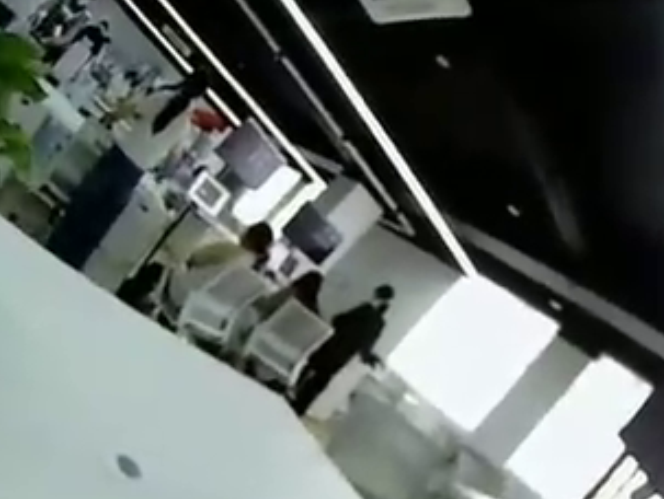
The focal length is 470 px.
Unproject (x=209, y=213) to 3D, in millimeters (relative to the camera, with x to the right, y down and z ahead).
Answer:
(-947, -307, 3467)

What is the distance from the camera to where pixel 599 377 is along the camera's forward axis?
14.178 ft

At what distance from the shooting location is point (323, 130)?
609.1 cm

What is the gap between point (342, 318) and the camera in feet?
12.37

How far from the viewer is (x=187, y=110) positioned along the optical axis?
8.634 ft

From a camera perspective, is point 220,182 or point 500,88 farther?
point 220,182

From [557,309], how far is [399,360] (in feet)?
6.87

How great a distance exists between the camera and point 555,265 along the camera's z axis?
13.813ft

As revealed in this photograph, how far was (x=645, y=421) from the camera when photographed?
2.498 feet

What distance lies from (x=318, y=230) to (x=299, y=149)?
12.245ft

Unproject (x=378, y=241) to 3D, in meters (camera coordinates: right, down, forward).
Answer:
(0.691, -0.109, 7.046)

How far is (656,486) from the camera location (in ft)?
2.70

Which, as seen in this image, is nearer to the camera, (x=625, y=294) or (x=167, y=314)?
(x=167, y=314)

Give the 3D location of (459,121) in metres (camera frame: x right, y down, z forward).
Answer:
(0.937, -1.054, 3.553)

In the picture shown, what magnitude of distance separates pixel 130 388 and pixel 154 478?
21.3 cm

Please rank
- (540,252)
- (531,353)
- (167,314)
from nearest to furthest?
(167,314) → (540,252) → (531,353)

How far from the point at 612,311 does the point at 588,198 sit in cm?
147.1

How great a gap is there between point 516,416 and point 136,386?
15.639ft

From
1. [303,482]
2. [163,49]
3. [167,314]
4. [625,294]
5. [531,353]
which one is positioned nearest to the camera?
[303,482]

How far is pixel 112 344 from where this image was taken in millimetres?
825

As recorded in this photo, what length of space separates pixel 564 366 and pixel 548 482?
1.37 m

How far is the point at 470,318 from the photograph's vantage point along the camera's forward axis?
562.3 cm

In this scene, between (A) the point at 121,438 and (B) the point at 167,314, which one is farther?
(B) the point at 167,314
